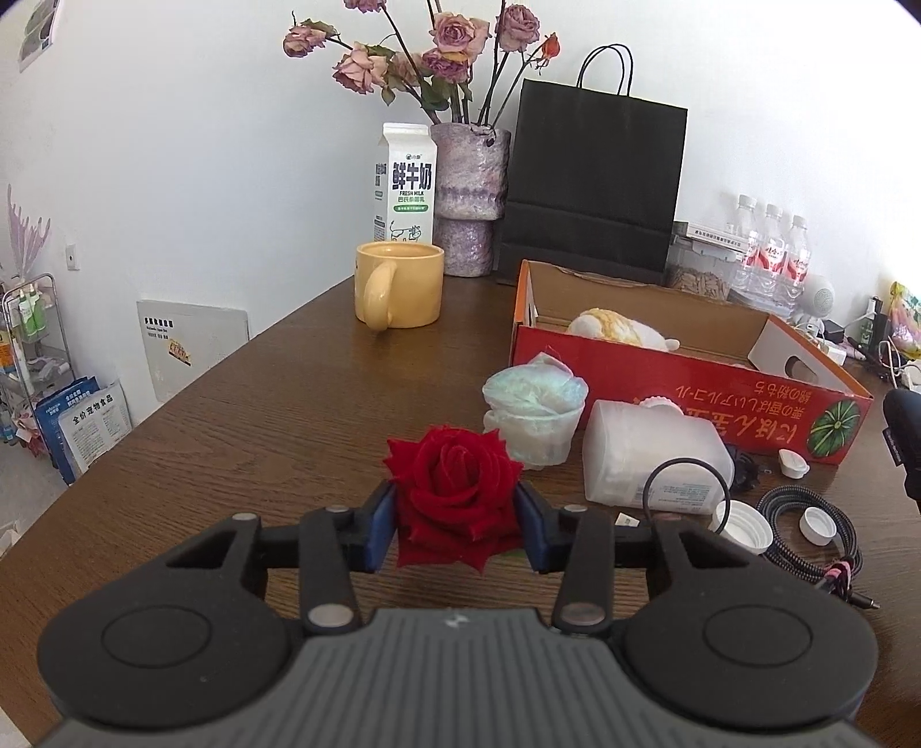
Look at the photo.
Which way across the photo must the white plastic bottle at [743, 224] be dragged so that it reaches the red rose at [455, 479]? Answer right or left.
left
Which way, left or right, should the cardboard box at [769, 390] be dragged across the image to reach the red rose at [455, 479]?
left
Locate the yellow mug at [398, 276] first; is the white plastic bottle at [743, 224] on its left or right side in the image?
right
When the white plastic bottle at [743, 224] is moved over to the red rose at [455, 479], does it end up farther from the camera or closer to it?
closer
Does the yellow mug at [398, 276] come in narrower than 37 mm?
no
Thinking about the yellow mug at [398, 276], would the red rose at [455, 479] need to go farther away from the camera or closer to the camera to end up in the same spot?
farther
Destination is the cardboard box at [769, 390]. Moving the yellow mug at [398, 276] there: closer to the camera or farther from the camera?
closer
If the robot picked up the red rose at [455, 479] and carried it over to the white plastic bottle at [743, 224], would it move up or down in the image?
up
